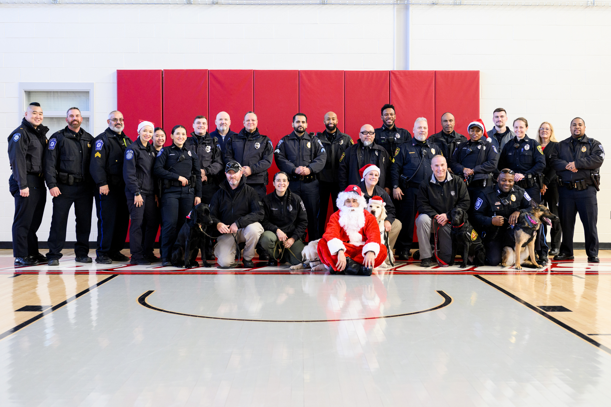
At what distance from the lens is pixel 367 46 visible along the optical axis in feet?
23.0

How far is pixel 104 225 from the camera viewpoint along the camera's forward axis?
17.7ft

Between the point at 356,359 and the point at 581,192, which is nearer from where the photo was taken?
the point at 356,359

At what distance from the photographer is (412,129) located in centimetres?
682

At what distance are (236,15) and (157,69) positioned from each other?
147cm

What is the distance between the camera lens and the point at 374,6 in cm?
702

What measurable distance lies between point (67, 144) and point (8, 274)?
1571 mm

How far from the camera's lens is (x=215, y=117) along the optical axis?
6.79 m

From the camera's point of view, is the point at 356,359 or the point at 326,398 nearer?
the point at 326,398

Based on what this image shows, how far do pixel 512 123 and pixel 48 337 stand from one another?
670 centimetres

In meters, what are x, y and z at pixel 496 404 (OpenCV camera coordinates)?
(0.79, 0.83, 1.87)

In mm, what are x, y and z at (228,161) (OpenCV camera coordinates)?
(-973, -532, 5730)

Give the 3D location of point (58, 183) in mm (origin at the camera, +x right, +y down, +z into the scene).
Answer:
(-2876, -231, 5285)

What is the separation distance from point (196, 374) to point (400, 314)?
1548mm

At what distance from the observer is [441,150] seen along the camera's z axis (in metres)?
6.03

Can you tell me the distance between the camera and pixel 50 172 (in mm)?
5152

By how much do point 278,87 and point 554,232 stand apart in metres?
4.31

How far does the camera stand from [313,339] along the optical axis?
2.63 metres

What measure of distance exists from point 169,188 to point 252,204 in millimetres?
1013

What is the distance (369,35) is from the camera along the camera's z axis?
7.03 metres

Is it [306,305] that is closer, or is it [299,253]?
[306,305]

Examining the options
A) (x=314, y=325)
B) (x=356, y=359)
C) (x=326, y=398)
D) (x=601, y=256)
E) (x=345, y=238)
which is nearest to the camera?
(x=326, y=398)

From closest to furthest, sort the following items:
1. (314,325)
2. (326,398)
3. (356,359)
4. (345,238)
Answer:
1. (326,398)
2. (356,359)
3. (314,325)
4. (345,238)
